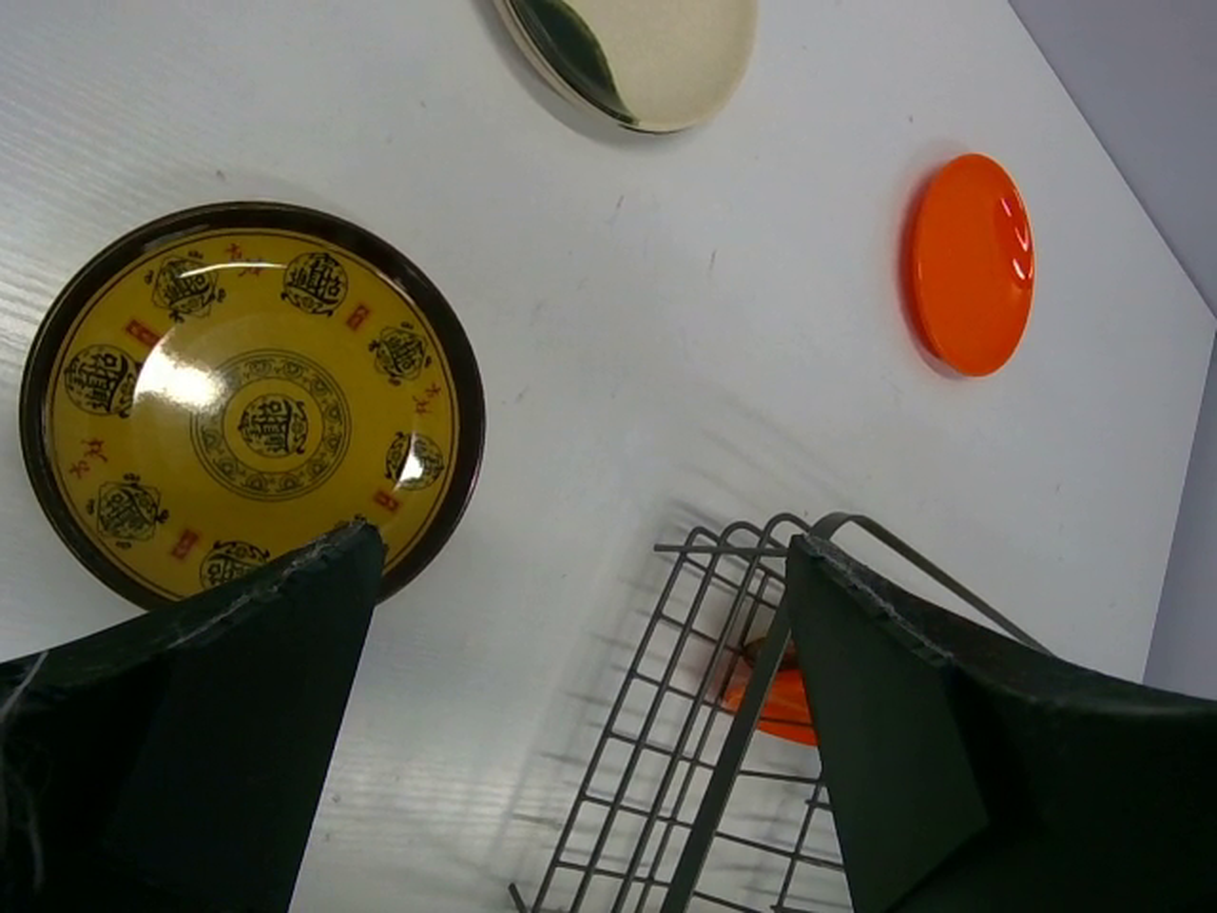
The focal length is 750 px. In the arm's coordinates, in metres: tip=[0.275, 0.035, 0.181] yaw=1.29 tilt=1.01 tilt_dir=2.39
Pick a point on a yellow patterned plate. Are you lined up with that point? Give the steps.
Yellow patterned plate: at (251, 379)
Where the gripper would land if it went straight down: (338, 494)
Error right in the image ~ -0.031 m
Error up in the image ~ 0.042 m
Image right, in the arm's axes = (cos(yaw), sin(yaw)) = (cos(1.29), sin(1.29)) = (0.277, 0.961)
Image up, in the arm's axes = (-sin(yaw), cos(yaw)) = (-0.961, 0.277)
Move = error right * image right + error up * image up = -0.031 * (0.277, 0.961) + 0.042 * (-0.961, 0.277) = (-0.049, -0.018) m
Target = tip + move = (0.275, 0.035) + (-0.049, -0.018) = (0.226, 0.017) m
Distance to move = sqrt((-0.049)**2 + (-0.018)**2) = 0.052 m
Lined up (within 0.02 m)? 0.052 >= 0.02, so no
